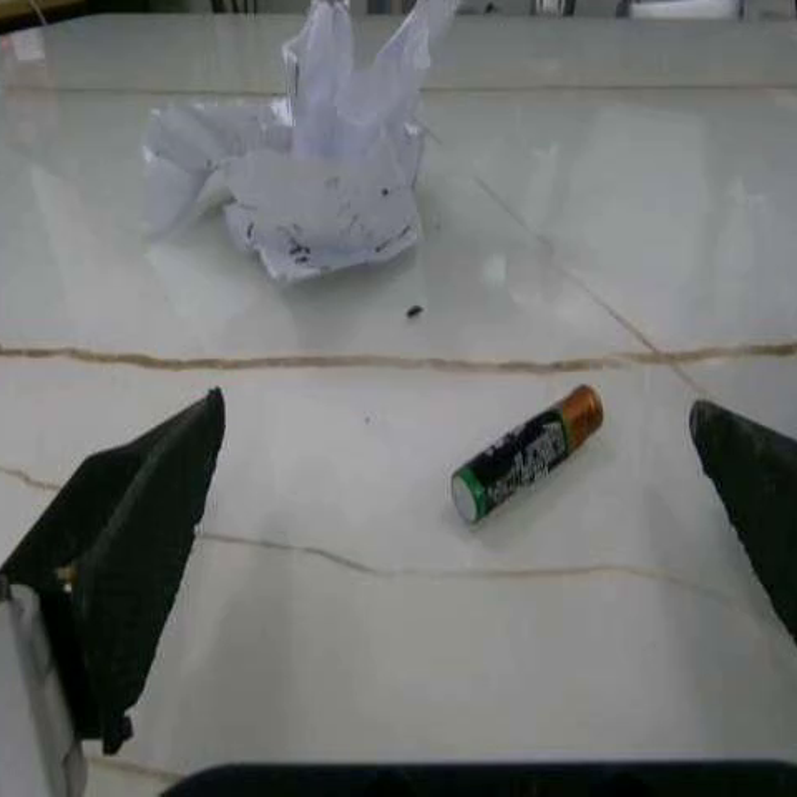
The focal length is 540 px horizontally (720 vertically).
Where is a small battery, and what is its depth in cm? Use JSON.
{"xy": [525, 454], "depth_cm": 13.2}
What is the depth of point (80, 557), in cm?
7.6
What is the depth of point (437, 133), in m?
0.333
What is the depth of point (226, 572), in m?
0.125
